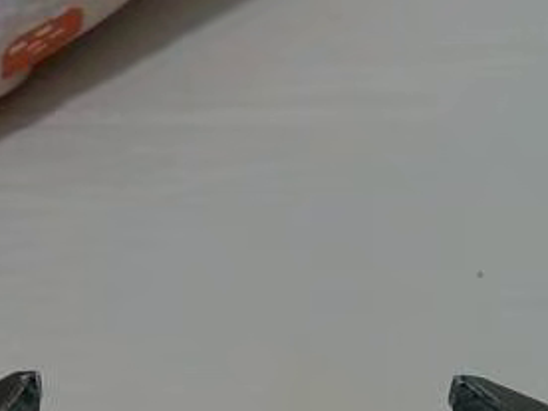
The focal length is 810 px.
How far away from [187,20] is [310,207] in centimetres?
12.1

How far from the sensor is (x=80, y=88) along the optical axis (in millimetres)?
316

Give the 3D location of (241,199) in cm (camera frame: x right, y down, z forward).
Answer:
(-1.2, -0.2, 27.5)

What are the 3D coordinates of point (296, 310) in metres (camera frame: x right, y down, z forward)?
(0.006, 0.031, 0.237)

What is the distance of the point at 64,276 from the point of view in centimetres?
24.6

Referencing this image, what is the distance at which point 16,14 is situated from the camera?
252 mm

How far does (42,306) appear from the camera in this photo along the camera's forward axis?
236mm

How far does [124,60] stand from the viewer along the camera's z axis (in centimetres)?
32.9

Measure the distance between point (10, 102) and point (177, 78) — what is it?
0.065 meters

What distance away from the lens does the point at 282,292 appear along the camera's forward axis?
0.798 ft

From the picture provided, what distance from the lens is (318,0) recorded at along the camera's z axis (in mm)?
365

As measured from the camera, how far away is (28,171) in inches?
11.04

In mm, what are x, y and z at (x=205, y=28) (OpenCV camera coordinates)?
(-30, -73, 346)

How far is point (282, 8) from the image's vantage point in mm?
360
